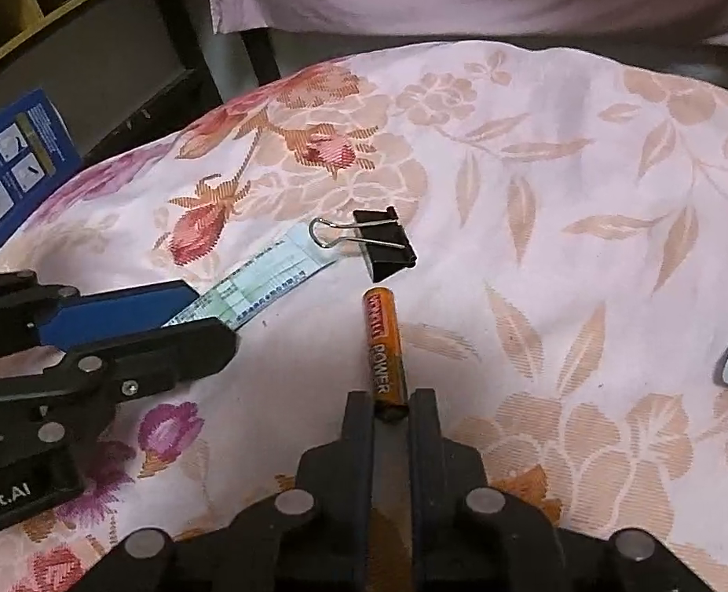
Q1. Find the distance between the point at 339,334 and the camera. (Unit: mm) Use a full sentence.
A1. Relative to the camera, the point at 339,334 sits at a depth of 145 millimetres.

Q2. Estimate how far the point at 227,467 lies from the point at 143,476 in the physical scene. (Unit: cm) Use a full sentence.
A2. The segment joining the point at 143,476 and the point at 227,467 has a length of 2.7 centimetres.

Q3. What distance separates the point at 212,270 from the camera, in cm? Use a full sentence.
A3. Seen from the camera, the point at 212,270 lies at a depth of 17.8 centimetres.

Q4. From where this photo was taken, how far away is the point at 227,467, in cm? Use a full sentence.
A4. Measured from the camera, the point at 227,467 is 12.0 centimetres away.

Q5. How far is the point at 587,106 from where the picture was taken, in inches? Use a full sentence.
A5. The estimated depth of the point at 587,106 from the camera is 6.4 inches.

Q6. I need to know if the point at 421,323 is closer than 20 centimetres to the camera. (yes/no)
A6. Yes

